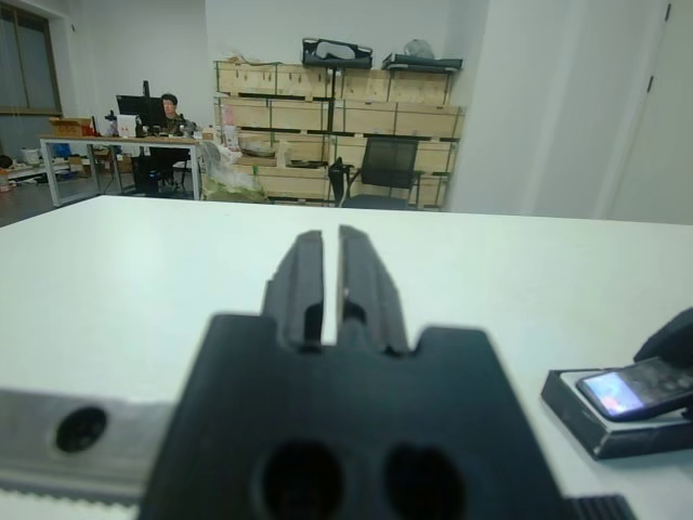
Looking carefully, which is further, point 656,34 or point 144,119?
point 144,119

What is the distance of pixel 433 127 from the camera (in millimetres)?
3077

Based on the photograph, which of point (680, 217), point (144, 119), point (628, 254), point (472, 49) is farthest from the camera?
point (144, 119)

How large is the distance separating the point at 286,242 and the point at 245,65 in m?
3.473

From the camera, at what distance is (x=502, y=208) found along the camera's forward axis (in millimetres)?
2991

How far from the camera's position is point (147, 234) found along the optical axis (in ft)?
1.609

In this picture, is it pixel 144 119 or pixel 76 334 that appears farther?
pixel 144 119

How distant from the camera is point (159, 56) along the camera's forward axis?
12.858 ft

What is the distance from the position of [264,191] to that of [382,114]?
4.535 ft

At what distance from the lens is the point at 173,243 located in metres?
0.464

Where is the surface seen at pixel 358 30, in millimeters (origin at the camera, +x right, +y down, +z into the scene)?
(300, -2442, 3355)

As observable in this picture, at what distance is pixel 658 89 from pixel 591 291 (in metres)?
3.192

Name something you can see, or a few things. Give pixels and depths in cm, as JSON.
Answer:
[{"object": "person", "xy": [168, 108], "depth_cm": 357.3}]

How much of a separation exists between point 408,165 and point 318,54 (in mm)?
1457

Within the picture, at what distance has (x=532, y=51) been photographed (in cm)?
252.7

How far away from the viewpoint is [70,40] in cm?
394.6

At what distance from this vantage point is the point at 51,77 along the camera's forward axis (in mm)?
4219

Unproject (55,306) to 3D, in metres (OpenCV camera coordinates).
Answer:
(-0.257, 0.041, 0.295)
